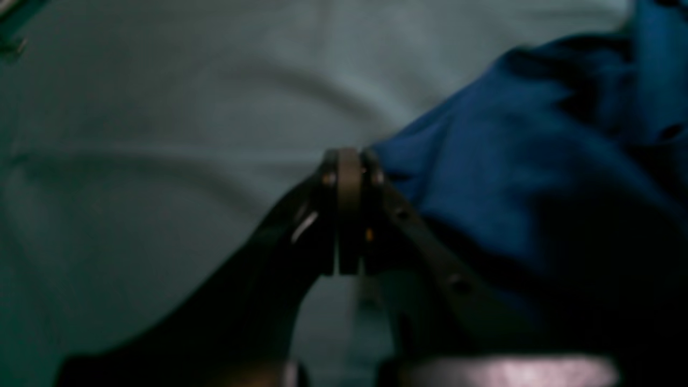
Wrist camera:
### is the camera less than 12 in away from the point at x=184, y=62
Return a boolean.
True

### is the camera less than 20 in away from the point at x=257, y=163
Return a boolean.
True

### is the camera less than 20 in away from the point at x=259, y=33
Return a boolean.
True

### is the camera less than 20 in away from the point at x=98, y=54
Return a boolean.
True

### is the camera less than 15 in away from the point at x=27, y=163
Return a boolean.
True

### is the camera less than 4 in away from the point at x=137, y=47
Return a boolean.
False

